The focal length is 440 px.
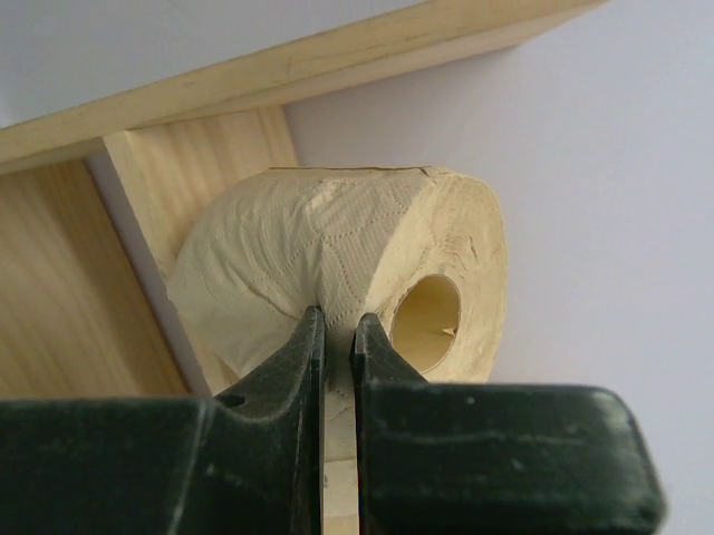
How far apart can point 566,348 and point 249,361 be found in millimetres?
349

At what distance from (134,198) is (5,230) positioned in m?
0.22

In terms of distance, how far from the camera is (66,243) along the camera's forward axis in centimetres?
39.3

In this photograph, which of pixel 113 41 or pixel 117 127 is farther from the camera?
pixel 113 41

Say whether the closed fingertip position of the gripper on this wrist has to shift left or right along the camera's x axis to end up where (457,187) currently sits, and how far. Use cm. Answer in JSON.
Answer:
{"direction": "right", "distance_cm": 3.7}

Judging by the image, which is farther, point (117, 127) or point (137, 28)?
point (137, 28)

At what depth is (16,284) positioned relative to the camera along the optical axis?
345mm

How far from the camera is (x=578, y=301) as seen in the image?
1.309ft

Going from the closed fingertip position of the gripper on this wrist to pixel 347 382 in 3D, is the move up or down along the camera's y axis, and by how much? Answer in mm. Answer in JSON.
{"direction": "down", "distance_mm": 21}

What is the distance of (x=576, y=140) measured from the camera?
34.6 centimetres

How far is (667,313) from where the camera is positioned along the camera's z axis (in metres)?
0.39

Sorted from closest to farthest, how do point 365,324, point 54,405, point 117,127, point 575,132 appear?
point 54,405 → point 365,324 → point 117,127 → point 575,132

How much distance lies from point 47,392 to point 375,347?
0.08 metres

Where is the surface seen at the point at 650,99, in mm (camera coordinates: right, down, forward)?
(214, -124, 325)

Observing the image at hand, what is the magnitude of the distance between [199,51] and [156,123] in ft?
0.67

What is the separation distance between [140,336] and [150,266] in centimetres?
7.4

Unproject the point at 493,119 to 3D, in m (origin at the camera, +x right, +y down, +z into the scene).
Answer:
(0.103, -0.117, 0.352)

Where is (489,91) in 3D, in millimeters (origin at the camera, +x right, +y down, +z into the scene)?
(98, -136, 345)

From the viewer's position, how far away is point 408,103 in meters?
0.36

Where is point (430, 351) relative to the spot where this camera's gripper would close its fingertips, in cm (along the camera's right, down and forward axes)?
(3.0, 1.9, 3.3)

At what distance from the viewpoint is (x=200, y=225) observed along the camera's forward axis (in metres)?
0.19

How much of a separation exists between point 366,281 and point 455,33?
0.10m

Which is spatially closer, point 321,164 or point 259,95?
point 259,95

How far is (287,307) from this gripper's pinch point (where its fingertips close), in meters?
0.02

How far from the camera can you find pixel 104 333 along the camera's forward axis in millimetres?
419

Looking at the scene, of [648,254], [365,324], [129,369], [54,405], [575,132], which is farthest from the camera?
[129,369]

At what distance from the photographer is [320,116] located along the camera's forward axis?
1.237 feet
